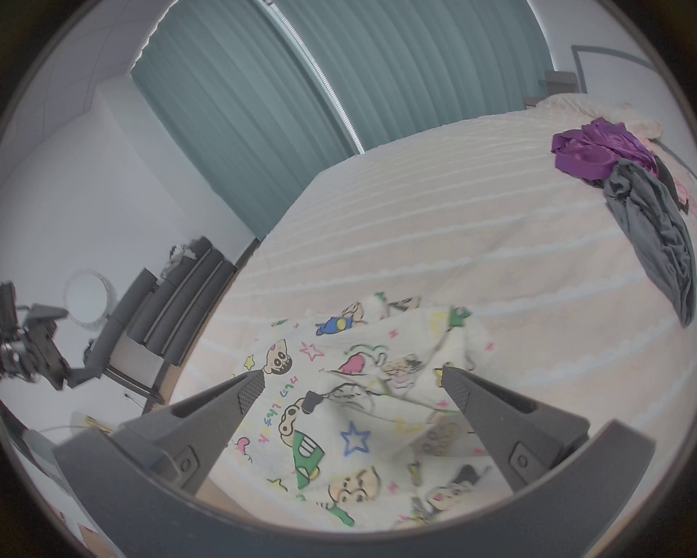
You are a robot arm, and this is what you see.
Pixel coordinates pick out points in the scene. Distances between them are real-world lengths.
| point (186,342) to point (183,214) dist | 121.8cm |
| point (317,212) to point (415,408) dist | 61.7cm |
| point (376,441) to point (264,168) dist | 202.9cm |
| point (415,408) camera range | 11.7cm |
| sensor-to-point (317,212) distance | 61.9cm |
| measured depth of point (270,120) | 117.8cm |
